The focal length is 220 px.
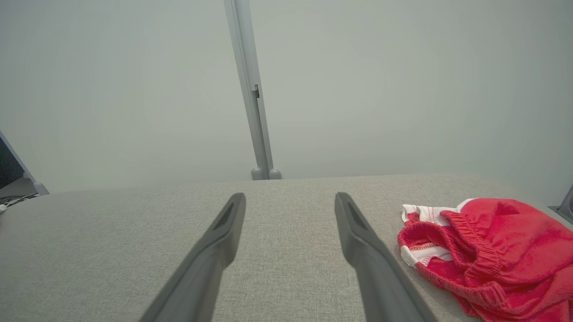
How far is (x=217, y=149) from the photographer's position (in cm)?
74.4

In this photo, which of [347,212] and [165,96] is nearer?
[347,212]

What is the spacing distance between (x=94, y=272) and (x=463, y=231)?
398 millimetres

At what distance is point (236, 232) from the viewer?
3.41 inches

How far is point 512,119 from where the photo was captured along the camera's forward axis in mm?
565

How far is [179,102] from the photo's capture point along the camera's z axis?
67.3 cm

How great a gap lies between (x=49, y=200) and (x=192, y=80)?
1.490 ft

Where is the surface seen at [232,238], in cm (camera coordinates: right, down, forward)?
(-2.0, 2.2, 8.1)

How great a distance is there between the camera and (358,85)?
57.5cm

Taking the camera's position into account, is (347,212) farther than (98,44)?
No

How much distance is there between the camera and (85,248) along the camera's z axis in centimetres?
29.3

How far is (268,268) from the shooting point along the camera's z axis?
0.235 m

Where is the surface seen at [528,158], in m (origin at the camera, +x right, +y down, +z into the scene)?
(0.715, -0.060, 0.611)

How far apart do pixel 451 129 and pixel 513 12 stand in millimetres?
283

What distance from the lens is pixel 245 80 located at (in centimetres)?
62.0

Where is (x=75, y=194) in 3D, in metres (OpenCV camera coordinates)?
(-0.476, 0.035, 0.491)

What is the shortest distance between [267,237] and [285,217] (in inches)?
1.76

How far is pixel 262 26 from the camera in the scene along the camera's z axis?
53.6cm

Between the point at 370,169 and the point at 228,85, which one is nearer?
the point at 228,85

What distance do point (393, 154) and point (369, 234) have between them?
65.7cm

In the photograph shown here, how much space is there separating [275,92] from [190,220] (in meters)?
0.433

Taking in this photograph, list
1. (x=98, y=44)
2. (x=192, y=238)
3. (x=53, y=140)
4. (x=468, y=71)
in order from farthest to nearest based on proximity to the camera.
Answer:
(x=53, y=140) → (x=98, y=44) → (x=468, y=71) → (x=192, y=238)

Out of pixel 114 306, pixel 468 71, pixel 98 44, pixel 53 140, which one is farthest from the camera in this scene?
pixel 53 140
